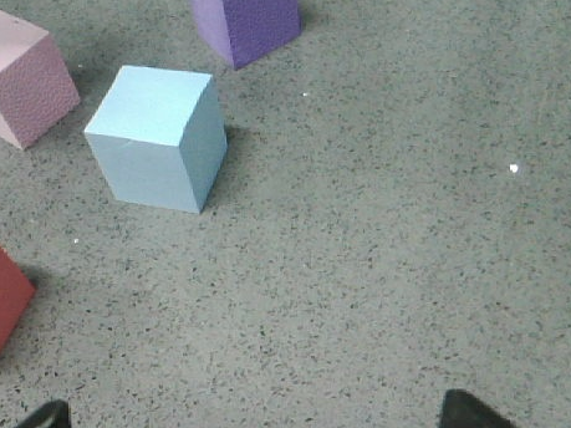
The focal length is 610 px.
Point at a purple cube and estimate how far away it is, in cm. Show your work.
Position in the image: (245, 24)
Opposite edges: (198, 29), (300, 29)
Size in the image = 300 − 198 = 102 px
Actual size ≈ 7.8 cm
Depth = focal length × actual size ÷ size in the image = 610 × 7.8 ÷ 102 = 46.6 cm
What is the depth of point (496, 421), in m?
0.101
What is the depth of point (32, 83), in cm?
41.9
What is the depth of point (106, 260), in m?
0.379
